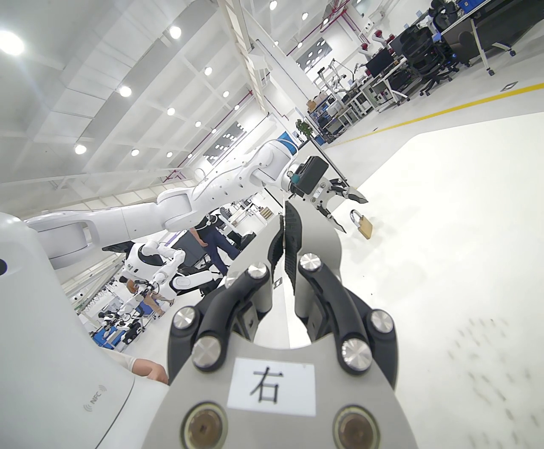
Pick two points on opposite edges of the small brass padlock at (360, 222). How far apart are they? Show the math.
Physical size ≈ 6.2 cm
Opposite edges: (351, 211), (371, 234)
Size in the image = √((371 − 351)² + (234 − 211)²) = 30 px
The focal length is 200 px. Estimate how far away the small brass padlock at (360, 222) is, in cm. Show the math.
Distance from the camera = focal length × physical size ÷ size in the image = 200 × 6.2 ÷ 30 = 41.3 cm
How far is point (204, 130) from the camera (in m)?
5.824
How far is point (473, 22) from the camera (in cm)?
198.7
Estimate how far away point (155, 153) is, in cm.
506.0
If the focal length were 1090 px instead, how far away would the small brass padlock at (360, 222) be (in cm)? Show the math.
Distance from the camera = focal length × physical size ÷ size in the image = 1090 × 6.2 ÷ 30 = 225.3 cm
